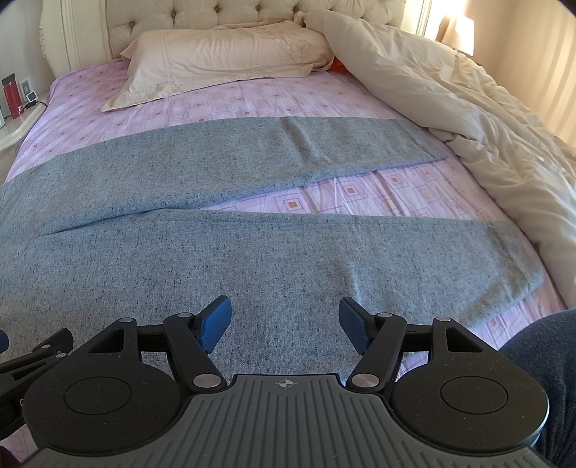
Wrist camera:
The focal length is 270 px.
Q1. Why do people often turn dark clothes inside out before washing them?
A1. It helps keep the outer side from fading and wearing in the wash.

Q2. How far is the spot at pixel (225, 177) from me, looking through this camera in mm? Return JSON.
A2. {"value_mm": 318}

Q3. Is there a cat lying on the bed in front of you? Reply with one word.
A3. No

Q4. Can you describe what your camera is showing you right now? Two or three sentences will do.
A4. I'm looking at a bed with a large grey-blue garment spread flat across it. Behind it are a pillow and a tufted headboard, and a cream cover is bunched up along the right side. My black gripper is visible at the bottom of the view.

Q5. Is the distance from the camera to the spot at pixel (156, 261) smaller than the distance from the camera to the spot at pixel (151, 49)? Return JSON.
A5. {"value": true}

Q6. How far away from the viewer does the spot at pixel (289, 130) sit in mm? Return JSON.
A6. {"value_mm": 400}

Q7. Compare the depth of the point located at (251, 252) and the duvet located at (468, 119); which is closer to the camera? Return JSON.
A7. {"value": "point located at (251, 252)"}

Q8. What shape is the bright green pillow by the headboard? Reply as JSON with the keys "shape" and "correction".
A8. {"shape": "roughly rectangular", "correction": "The pillow is cream, not bright green."}

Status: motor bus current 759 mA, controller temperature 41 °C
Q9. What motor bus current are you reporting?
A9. The motor bus current is 759 mA.

